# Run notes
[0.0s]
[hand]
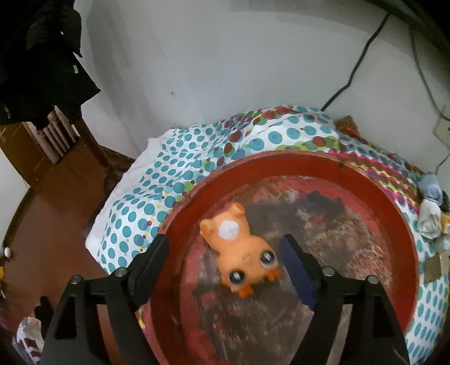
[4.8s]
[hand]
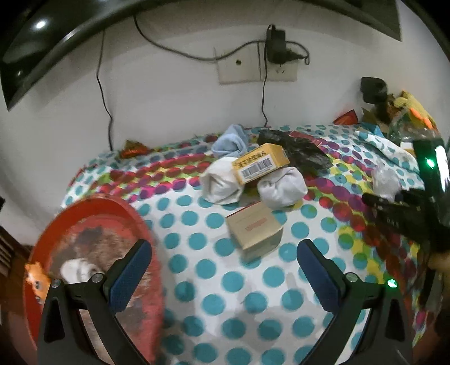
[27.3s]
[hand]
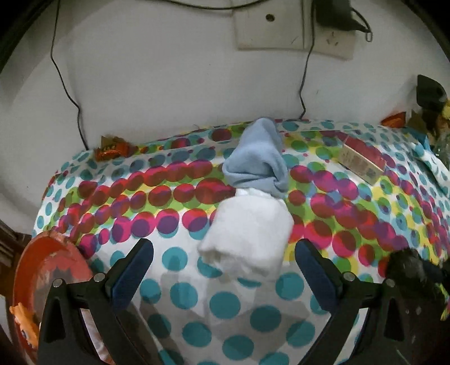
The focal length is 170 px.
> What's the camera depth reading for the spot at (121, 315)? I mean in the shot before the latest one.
13.6 cm
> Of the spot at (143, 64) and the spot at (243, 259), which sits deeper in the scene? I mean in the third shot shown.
the spot at (143, 64)
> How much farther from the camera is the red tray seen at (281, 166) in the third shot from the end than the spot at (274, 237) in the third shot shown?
11.9 cm
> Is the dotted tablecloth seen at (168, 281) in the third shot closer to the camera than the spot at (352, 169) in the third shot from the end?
yes
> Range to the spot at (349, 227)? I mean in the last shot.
13.5 cm
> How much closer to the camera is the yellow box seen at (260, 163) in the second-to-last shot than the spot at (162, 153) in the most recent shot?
4.7 cm
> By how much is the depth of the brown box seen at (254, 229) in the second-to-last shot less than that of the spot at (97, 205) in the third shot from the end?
84.3 cm
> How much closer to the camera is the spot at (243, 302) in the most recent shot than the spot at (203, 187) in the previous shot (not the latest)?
11.5 cm
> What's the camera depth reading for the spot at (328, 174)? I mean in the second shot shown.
25.3 cm
